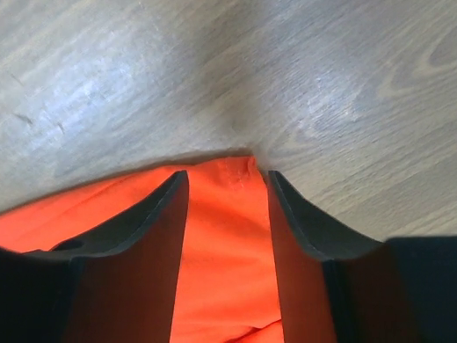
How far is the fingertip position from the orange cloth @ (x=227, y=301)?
around 12.0 cm
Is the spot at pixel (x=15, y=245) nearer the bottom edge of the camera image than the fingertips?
yes
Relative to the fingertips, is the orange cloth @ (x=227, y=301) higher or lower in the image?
lower
